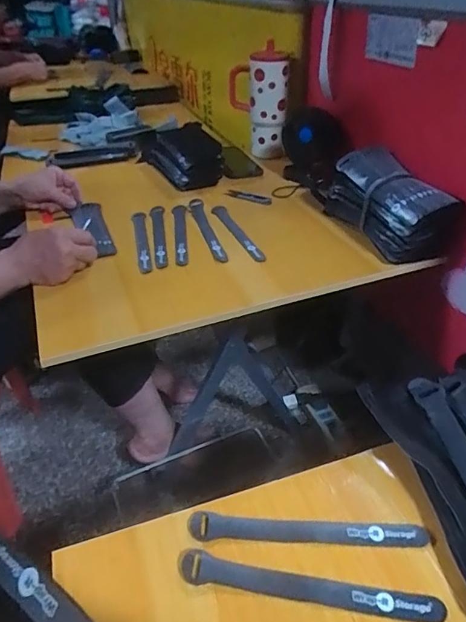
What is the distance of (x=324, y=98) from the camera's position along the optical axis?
1087mm

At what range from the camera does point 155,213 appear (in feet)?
2.915

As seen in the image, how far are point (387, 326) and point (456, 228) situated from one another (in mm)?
584

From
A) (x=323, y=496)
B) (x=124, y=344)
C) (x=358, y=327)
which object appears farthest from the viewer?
(x=358, y=327)

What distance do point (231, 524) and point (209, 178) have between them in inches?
29.93

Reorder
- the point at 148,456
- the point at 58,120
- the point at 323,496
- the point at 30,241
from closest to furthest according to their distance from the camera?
1. the point at 323,496
2. the point at 30,241
3. the point at 148,456
4. the point at 58,120

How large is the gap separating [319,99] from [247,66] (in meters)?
0.282

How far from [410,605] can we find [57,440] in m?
0.981

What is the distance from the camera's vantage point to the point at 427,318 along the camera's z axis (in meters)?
1.247

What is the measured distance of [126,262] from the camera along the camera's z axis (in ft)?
2.406

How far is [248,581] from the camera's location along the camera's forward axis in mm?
393

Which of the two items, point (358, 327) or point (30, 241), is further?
point (358, 327)

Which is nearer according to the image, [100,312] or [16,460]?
[100,312]

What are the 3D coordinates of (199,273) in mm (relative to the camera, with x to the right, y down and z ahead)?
(-52, -59, 723)

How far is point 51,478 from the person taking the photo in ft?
3.641

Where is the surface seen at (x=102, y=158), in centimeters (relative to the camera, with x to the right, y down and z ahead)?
(-39.8, -46.5, 139.7)

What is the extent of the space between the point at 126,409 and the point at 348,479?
54.4 centimetres

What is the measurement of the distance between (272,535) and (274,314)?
2.869 feet

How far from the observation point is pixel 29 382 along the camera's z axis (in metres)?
1.342

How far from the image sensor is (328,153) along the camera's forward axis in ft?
3.301

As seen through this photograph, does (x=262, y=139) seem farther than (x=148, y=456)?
Yes

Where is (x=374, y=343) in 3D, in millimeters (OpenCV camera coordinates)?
(390, 87, 1312)

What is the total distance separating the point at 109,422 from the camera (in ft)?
3.978
